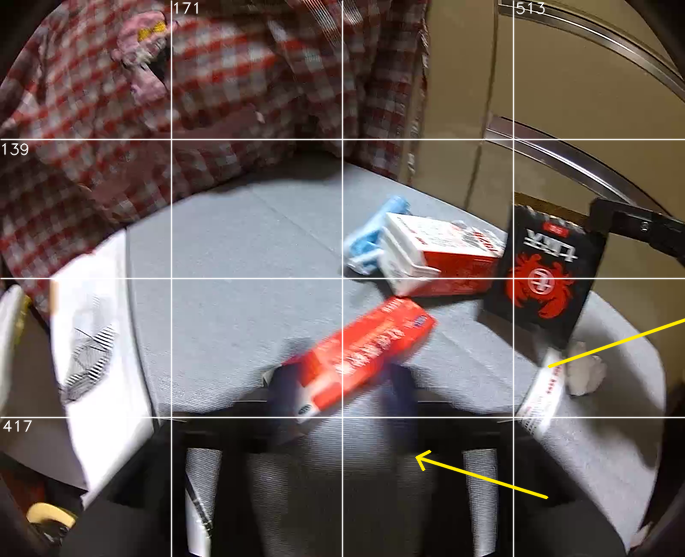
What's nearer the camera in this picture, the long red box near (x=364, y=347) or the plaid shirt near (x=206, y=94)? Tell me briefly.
Should be the long red box.
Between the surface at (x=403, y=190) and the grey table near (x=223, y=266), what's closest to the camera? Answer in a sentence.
That would be the grey table near (x=223, y=266).
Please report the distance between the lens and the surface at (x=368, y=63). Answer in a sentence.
The surface at (x=368, y=63) sits about 0.262m away.
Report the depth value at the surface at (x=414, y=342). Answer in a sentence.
I'd say 0.153m.
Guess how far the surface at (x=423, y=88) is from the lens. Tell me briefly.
Roughly 0.263m.
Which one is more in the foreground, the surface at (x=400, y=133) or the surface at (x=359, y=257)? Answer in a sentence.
The surface at (x=359, y=257) is closest.
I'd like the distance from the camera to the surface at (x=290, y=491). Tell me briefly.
Maybe 0.103m.
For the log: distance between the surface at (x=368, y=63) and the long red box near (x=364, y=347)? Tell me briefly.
Looks like 0.345m.
